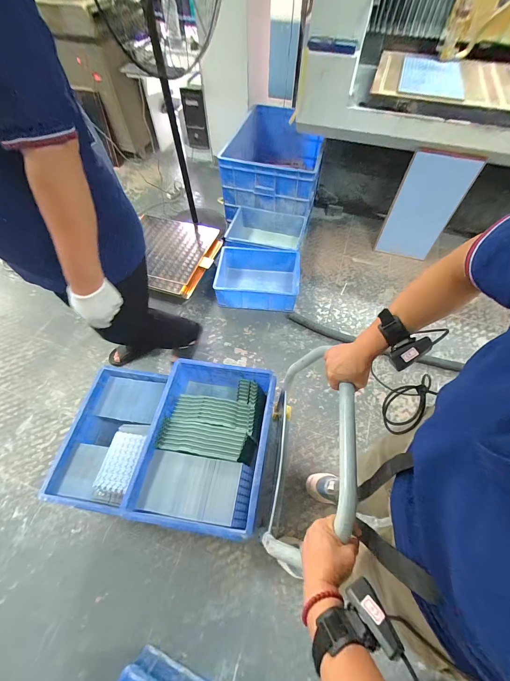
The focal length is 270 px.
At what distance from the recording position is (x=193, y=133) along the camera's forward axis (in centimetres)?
234.9

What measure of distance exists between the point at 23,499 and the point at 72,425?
1.060ft

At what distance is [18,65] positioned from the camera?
0.442 m

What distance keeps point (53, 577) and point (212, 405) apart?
2.991ft

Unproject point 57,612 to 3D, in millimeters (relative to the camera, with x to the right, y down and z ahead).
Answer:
(-698, 960, 968)

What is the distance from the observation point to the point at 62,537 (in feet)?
3.544

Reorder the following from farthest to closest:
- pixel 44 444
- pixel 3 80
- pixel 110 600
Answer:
pixel 44 444, pixel 110 600, pixel 3 80

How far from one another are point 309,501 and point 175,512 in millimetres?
642

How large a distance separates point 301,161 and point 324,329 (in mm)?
1490

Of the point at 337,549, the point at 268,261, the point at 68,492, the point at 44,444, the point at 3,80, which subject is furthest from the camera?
the point at 268,261

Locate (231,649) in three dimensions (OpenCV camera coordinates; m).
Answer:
(-0.080, 1.047, 0.931)

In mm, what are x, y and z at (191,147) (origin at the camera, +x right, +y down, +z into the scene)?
(-554, -1674, 2380)

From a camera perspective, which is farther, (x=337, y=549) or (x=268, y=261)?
(x=268, y=261)

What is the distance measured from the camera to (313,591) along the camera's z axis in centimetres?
35.7

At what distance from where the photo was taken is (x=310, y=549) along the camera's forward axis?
1.335ft

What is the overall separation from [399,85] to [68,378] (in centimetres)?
243.7

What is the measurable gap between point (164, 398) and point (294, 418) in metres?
0.667

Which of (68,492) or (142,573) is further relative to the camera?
(142,573)

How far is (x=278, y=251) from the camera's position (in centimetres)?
174.2

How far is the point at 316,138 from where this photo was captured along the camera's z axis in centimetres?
194.5

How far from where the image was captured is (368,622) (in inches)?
12.74

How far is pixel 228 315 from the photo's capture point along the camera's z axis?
1.631 m

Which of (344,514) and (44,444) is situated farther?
(44,444)
